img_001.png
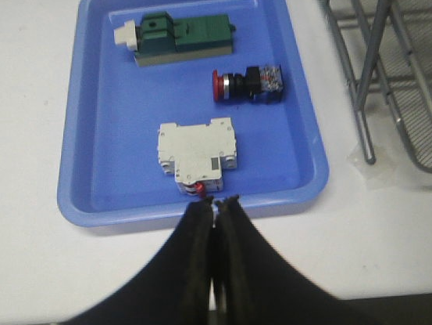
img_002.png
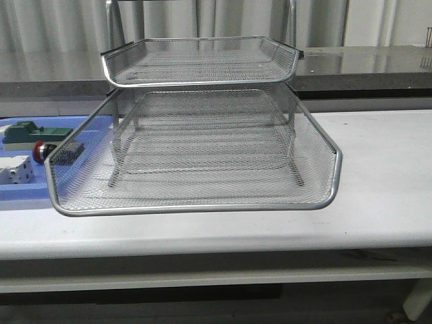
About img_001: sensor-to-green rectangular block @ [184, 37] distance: 441 mm
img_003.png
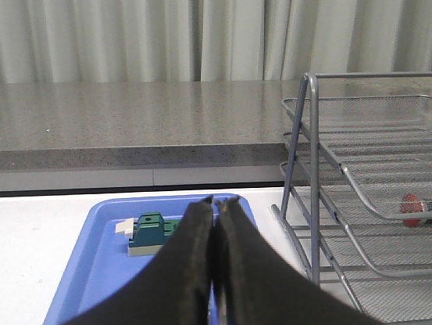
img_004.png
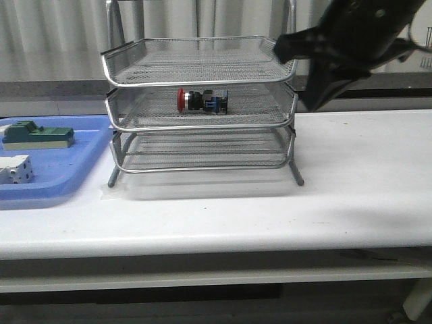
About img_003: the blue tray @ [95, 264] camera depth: 550 mm
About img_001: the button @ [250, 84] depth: 407 mm
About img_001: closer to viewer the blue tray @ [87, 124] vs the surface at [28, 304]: the surface at [28, 304]
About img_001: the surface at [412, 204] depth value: 375 mm
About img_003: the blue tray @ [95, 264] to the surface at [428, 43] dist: 1218 mm
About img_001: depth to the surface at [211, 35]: 441 mm
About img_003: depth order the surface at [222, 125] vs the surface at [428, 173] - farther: the surface at [222, 125]
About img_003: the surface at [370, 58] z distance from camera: 1295 mm
